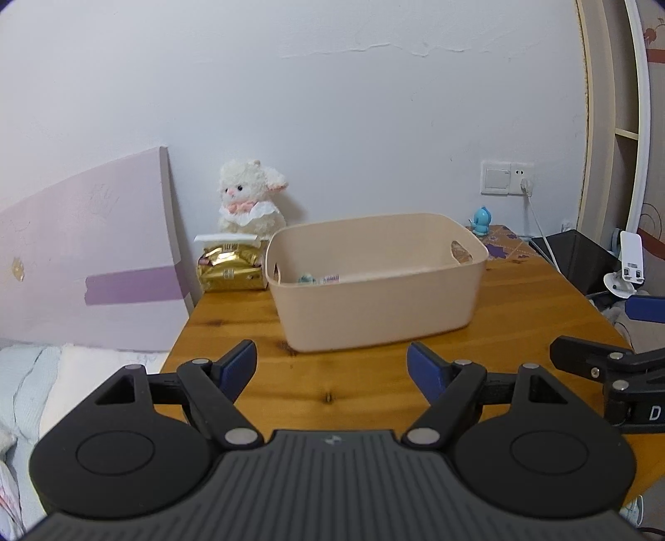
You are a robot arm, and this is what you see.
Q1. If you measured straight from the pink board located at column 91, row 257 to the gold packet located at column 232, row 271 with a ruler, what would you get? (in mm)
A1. 518 millimetres

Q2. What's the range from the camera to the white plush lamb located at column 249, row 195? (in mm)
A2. 625 millimetres

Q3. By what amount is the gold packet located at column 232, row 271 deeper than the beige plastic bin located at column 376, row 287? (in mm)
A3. 214 millimetres

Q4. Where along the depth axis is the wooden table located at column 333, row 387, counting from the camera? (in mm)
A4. 365 millimetres

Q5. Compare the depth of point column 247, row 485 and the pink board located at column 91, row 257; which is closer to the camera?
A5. point column 247, row 485

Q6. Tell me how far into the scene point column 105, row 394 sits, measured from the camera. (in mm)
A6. 70 millimetres

